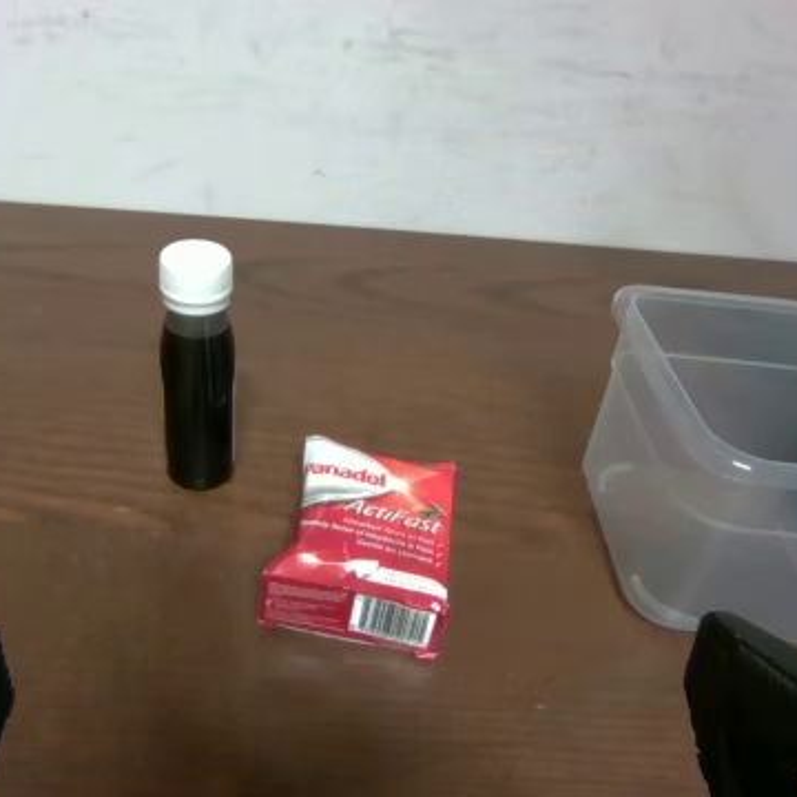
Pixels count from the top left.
Question: Left or right: which way must the jaws travel to line up with the container near (751, 375)?
Answer: The container near (751, 375)? right.

Question: Is the arm lined up on the red Panadol packet, give or take 4 centimetres? Write 1 for yes and 0 for no.
Answer: 0

Question: To center the gripper on the white cap, go left or right?
Answer: left

Question: Robot, how far forward along the gripper's pointing direction is the red Panadol packet from your fingertips?
Answer: Close to 13.9 centimetres.

Question: Looking down the gripper's axis, how far ahead of the tips is the white cap?
Answer: 20.8 centimetres or so.

